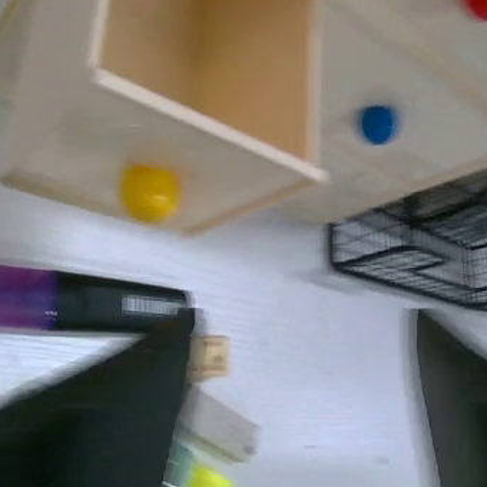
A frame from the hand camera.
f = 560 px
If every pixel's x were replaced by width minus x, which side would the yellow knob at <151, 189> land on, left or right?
right

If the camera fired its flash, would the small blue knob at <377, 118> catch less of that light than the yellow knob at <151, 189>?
yes

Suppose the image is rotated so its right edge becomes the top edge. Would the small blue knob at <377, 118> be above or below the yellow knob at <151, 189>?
above

